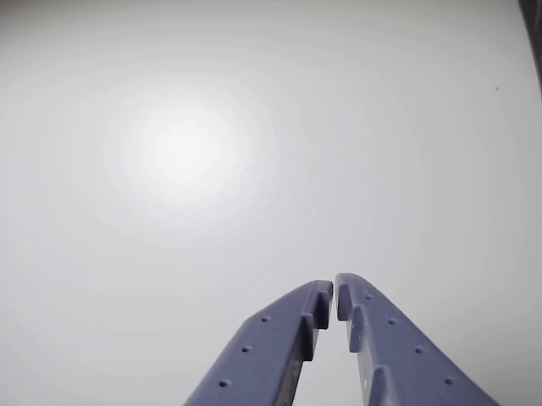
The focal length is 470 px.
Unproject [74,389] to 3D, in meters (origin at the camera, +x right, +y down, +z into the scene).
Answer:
(-0.175, 0.144, 0.282)

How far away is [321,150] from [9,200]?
24.9cm

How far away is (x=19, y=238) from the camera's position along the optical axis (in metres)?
0.295

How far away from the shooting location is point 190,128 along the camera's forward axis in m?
0.311

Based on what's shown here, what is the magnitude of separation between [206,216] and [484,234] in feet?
0.636

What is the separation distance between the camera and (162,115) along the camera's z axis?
0.311 metres

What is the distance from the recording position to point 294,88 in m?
0.317

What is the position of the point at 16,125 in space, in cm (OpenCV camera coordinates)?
(-23.8, -6.2, 30.6)

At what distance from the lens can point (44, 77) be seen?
0.313 metres

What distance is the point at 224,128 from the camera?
0.311 metres

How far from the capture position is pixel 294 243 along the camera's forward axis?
0.996ft

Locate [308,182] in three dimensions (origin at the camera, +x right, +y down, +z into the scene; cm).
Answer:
(0.3, -1.2, 30.9)

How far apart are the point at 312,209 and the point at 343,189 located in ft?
0.079

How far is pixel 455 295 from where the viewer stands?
0.994 ft

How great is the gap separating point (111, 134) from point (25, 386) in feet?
0.723

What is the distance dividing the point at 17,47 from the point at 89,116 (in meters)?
0.123

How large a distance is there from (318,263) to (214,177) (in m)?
0.090

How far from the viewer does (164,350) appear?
0.954 feet
